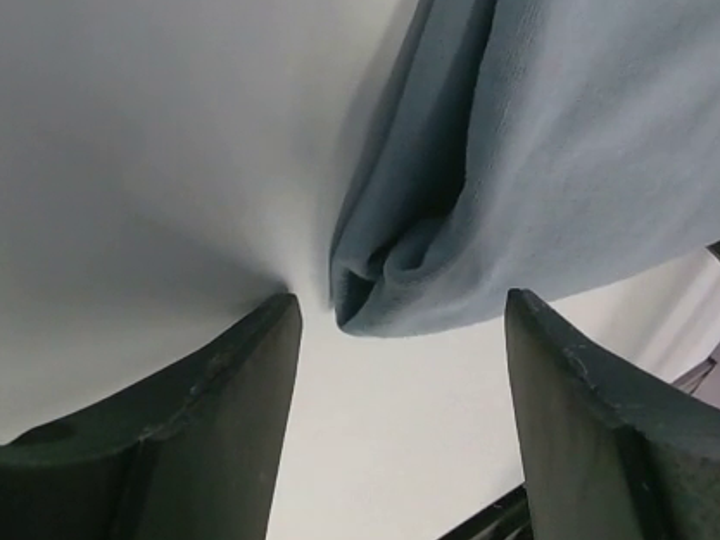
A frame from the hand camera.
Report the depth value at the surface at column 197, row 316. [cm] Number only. 12.8
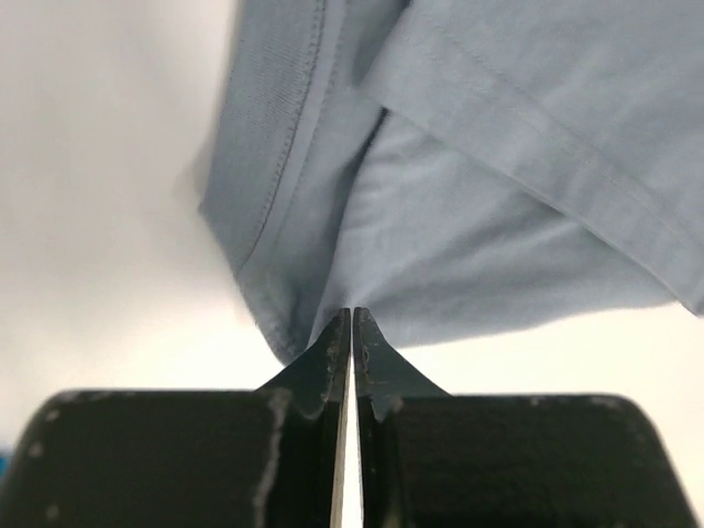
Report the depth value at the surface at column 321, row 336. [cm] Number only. 11.5
